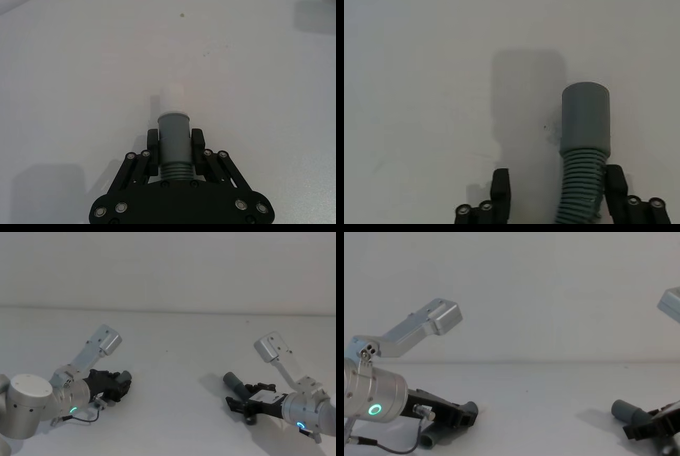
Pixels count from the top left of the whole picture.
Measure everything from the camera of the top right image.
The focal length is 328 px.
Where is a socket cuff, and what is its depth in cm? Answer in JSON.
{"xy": [585, 120], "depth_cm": 16.8}
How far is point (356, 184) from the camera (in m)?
0.167
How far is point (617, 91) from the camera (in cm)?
20.4
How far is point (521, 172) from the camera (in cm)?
18.2
